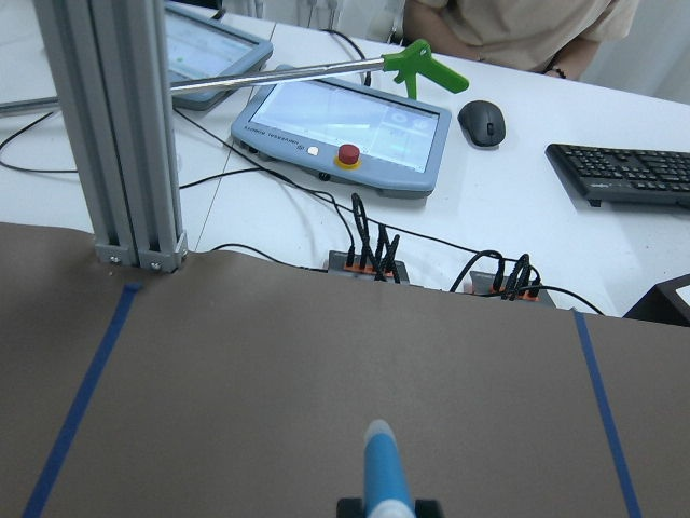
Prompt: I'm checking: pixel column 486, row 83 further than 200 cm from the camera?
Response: no

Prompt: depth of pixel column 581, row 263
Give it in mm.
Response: 677 mm

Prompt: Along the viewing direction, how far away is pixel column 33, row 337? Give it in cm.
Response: 37.0 cm

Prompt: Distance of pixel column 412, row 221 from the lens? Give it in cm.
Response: 67.9 cm

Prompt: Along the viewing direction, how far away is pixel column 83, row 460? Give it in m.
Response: 0.320 m

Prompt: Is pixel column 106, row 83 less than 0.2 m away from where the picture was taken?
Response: no

